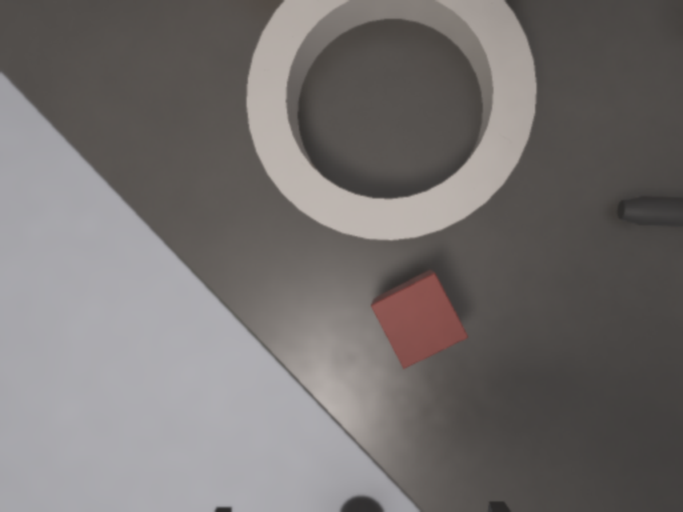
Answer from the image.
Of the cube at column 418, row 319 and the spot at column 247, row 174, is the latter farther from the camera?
yep
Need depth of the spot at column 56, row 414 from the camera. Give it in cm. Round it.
approx. 107 cm
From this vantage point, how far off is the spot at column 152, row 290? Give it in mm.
approx. 1045 mm
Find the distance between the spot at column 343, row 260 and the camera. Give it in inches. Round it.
approx. 9 in
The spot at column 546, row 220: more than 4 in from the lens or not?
yep
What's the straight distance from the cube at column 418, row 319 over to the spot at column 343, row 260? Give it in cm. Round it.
approx. 4 cm
